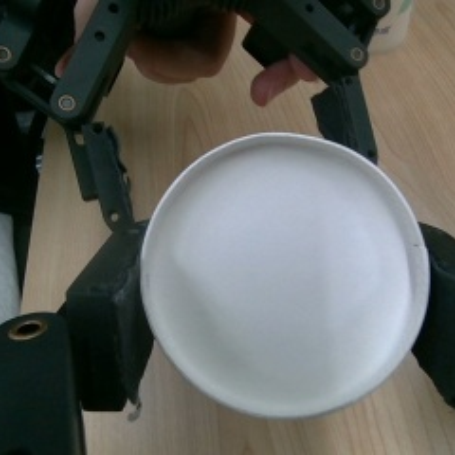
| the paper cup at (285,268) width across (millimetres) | 54 |
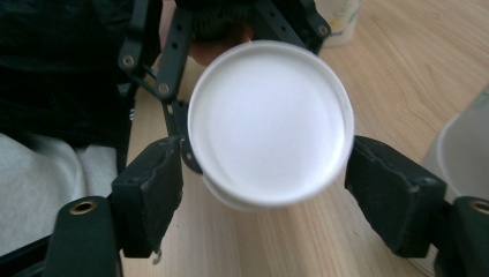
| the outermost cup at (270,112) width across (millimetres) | 59 |
